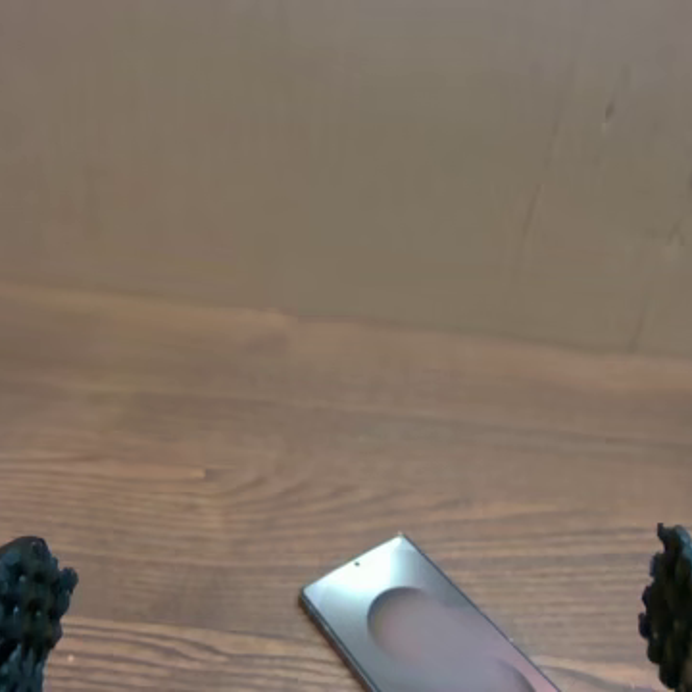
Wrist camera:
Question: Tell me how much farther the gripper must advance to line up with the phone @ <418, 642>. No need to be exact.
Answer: 0.15 metres

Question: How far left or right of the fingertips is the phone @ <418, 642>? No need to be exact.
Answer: 0.03 metres right

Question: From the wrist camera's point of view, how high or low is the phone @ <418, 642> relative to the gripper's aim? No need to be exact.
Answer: 0.21 metres down

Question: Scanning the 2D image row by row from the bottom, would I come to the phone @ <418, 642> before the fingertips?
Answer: yes

